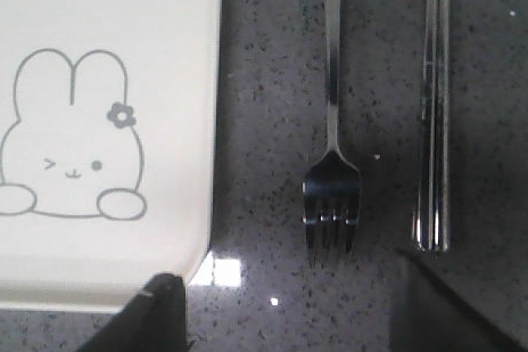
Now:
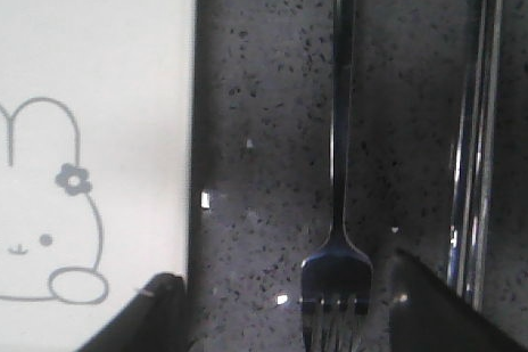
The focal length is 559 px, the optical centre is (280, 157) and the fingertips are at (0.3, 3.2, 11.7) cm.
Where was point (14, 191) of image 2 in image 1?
[72, 125]
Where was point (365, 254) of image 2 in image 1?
[354, 166]
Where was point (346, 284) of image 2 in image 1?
[340, 198]
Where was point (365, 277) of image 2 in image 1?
[355, 192]
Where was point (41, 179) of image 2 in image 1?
[95, 115]
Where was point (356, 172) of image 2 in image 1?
[345, 110]
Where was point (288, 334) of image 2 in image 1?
[294, 247]
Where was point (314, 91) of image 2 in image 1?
[311, 46]
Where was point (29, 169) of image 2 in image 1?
[85, 107]
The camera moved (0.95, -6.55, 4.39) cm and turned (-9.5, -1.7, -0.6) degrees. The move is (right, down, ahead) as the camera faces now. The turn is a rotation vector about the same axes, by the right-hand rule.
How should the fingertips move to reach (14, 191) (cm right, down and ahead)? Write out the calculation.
Match in image 1: (72, 125)
Lens distortion: small
With the camera's turn undone = (72, 125) rotated by (9.5, 1.7, 0.6) degrees = (87, 29)
Shift in y = 29 - 191 = -162 px
Pixels from centre = 29 - 157 = -128 px
Depth = (focal length · move down - pixels from centre · move ahead) / shift = (559 · (-6.55) - (-128) · 4.39) / (-162) = (-3661.45 - (-561.92)) / (-162) = -3099.53 / (-162) = 19.1 cm
Right of the camera = (x - centre x) · depth / focal length = (14 - 280) · 19.1 / 559 = -9.1 cm
Down from the camera = (y - centre y) · depth / focal length = (191 - 157) · 19.1 / 559 = 1.2 cm
Offset = (right, down, depth) - fingertips = (-9.1, 1.2, 19.1) - (0.3, 3.2, 11.7) = (-9.4, -2.0, 7.4) cm
Would closing now pinch that exact spot? no
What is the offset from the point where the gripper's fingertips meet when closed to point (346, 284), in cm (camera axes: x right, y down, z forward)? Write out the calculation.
Match in image 1: (340, 198)
Lens distortion: small
With the camera's turn undone = (340, 198) rotated by (9.5, 1.7, 0.6) degrees = (357, 106)
Shift in y = 106 - 284 = -178 px
Pixels from centre = 106 - 157 = -51 px
Depth = (focal length · move down - pixels from centre · move ahead) / shift = (559 · (-6.55) - (-51) · 4.39) / (-178) = (-3661.45 - (-223.89)) / (-178) = -3437.56 / (-178) = 19.3 cm
Right of the camera = (x - centre x) · depth / focal length = (346 - 280) · 19.3 / 559 = 2.3 cm
Down from the camera = (y - centre y) · depth / focal length = (284 - 157) · 19.3 / 559 = 4.4 cm
Offset = (right, down, depth) - fingertips = (2.3, 4.4, 19.3) - (0.3, 3.2, 11.7) = (2.0, 1.2, 7.6) cm
Would closing now pinch that exact spot? no
